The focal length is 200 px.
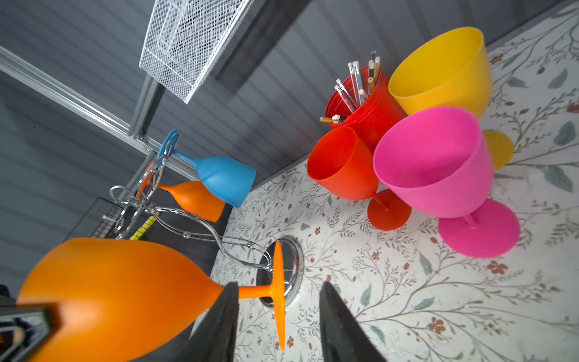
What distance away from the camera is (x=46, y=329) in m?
0.12

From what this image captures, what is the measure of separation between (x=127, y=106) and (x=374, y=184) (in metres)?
0.79

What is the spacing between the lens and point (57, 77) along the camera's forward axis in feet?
2.08

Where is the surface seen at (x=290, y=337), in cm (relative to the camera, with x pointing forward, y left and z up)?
(37.7, -2.1, -28.0)

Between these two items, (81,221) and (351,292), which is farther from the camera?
(81,221)

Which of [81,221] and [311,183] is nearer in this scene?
[311,183]

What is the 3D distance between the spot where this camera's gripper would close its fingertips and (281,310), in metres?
0.06

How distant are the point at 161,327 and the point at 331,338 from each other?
4.90 inches

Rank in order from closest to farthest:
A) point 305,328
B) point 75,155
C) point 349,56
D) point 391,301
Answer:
point 391,301 < point 305,328 < point 349,56 < point 75,155

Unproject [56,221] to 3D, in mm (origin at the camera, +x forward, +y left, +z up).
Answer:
(570, 625, -120)

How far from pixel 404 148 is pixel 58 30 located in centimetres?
83.0

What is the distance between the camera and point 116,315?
130 millimetres

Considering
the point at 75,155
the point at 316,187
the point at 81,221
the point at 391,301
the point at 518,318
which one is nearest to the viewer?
the point at 518,318

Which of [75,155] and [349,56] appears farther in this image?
[75,155]

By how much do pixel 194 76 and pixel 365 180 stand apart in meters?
0.36

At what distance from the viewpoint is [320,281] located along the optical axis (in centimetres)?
38.7

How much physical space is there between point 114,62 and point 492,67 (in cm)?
85.0

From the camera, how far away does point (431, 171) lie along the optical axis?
0.763ft

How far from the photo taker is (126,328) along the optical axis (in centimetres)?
13.1

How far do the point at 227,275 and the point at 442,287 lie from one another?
0.58m

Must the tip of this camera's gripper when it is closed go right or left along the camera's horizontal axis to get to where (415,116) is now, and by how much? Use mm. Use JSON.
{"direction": "right", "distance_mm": 138}

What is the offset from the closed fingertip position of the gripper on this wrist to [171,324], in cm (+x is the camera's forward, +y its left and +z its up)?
(4.7, 7.4, -4.6)

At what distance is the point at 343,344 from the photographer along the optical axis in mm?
66

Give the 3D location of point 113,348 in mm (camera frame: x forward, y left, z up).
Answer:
(130, 106, -104)

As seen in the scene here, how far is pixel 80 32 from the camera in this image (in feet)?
1.67

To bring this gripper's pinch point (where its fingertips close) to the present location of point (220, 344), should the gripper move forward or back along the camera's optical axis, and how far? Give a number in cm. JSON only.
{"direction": "back", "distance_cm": 3.0}

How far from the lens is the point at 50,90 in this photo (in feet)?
2.09
